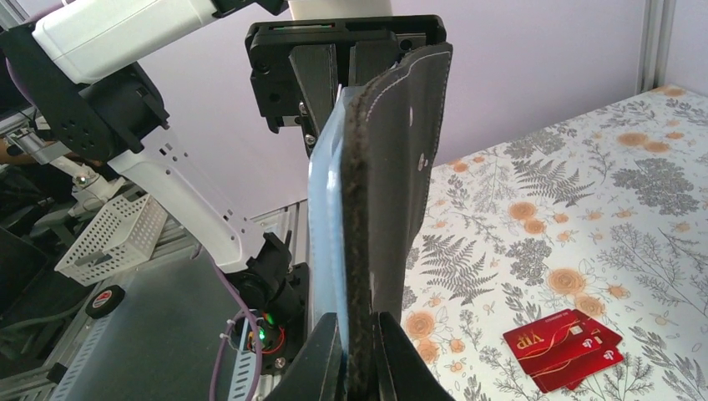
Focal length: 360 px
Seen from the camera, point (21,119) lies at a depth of 0.72 m.
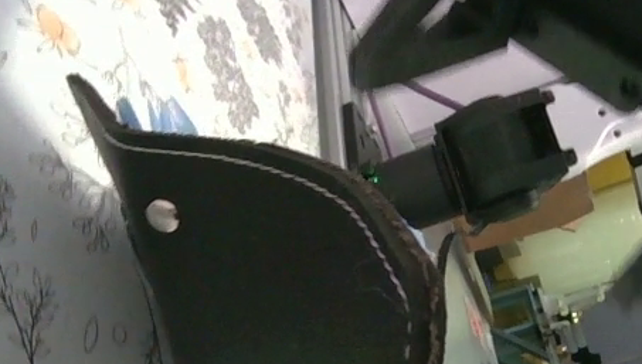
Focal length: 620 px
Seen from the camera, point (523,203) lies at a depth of 0.43 m.
